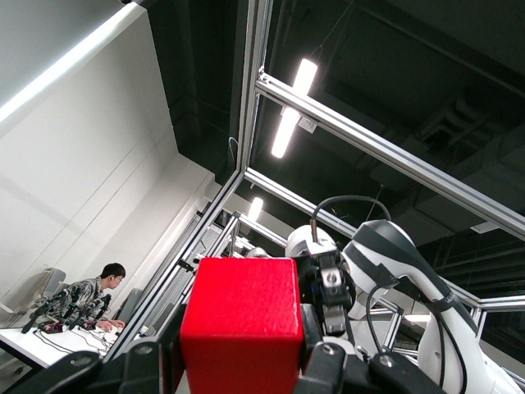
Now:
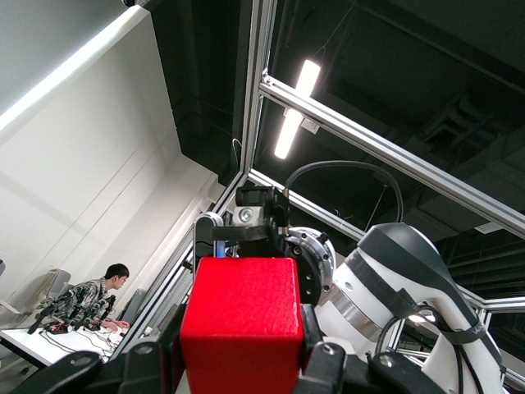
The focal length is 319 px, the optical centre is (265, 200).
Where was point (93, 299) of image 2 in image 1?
[88, 298]
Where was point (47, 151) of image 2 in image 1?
[43, 149]
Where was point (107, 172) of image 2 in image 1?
[103, 171]
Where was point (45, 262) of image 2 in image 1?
[40, 261]
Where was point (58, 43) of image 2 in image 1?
[53, 40]
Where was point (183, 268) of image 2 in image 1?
[178, 266]
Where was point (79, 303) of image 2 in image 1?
[74, 302]
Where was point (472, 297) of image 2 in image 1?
[466, 296]
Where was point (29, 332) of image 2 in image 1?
[23, 331]
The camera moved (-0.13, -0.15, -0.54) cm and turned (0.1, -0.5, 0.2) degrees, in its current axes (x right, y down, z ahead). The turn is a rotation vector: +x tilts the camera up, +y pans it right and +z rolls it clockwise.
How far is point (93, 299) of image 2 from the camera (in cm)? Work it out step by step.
In image 1: (88, 298)
Lens distortion: small
Without the rotation = (88, 298) rotated by (-0.1, 0.5, -0.2) degrees = (92, 299)
Disparity in x = 92 - 93 = -1 px, too small to triangulate
Depth: about 252.3 cm
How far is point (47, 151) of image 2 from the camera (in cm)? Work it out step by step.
In image 1: (43, 149)
Lens distortion: small
Without the rotation = (43, 149) rotated by (-0.1, 0.5, -0.2) degrees = (47, 151)
Disparity in x = 47 - 47 = 0 px, too small to triangulate
Depth: about 280.3 cm
